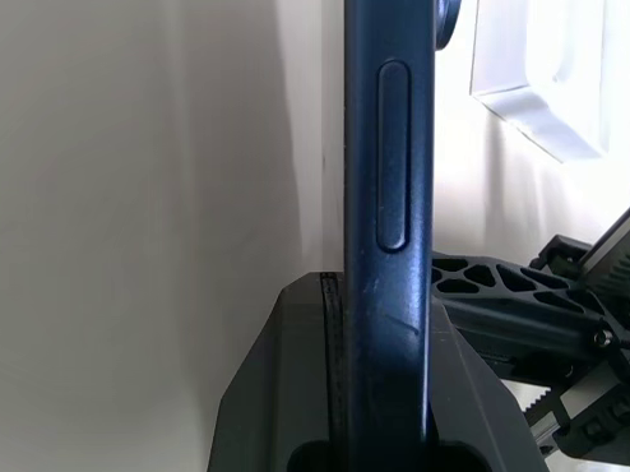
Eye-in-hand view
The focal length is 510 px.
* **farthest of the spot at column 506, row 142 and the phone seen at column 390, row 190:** The spot at column 506, row 142.
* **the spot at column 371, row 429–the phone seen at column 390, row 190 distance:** 2.8cm.
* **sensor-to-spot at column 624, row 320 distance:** 13.8cm.
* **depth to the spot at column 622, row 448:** 13.4cm.
